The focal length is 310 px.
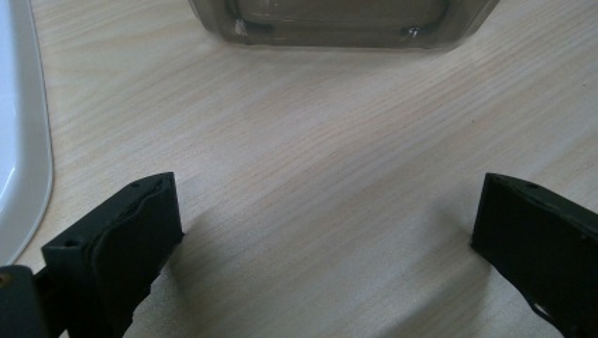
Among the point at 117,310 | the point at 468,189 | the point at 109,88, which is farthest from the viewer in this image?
the point at 109,88

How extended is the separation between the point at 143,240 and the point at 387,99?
0.10 metres

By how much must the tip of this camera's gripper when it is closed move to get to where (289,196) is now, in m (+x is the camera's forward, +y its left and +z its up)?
(-0.007, 0.013, -0.002)

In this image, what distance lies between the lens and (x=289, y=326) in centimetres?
9.0

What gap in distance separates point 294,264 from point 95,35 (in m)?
0.14

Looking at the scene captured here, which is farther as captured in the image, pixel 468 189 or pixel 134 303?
pixel 468 189

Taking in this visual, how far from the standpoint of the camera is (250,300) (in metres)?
0.09

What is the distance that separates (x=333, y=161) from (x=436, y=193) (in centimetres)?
3.7

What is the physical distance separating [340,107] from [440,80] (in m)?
0.04

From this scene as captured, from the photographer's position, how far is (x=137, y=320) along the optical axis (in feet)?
0.30

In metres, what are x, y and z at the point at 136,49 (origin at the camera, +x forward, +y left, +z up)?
(0.138, 0.074, 0.054)

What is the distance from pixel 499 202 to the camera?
0.08 m

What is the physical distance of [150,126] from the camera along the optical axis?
0.12m

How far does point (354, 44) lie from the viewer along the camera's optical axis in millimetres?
136

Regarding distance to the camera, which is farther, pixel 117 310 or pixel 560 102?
pixel 560 102

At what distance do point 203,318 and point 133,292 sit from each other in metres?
0.03

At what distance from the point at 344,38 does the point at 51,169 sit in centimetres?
12.8

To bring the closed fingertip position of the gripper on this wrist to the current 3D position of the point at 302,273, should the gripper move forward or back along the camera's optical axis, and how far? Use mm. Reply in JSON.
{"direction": "back", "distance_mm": 18}

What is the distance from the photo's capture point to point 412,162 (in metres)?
0.11

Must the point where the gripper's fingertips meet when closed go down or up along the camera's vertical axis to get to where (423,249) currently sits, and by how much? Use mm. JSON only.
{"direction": "down", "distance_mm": 19}

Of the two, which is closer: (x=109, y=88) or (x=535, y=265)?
(x=535, y=265)

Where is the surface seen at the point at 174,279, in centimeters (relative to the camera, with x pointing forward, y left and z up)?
(9.6, 3.9, -3.5)

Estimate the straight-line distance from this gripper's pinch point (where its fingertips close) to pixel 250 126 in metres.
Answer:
0.04

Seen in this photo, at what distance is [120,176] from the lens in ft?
0.36

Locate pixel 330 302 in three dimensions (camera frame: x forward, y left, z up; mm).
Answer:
(92, -10, -40)

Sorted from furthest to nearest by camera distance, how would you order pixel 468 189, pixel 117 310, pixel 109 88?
pixel 109 88 > pixel 468 189 > pixel 117 310

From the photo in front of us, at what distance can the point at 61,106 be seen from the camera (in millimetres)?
125
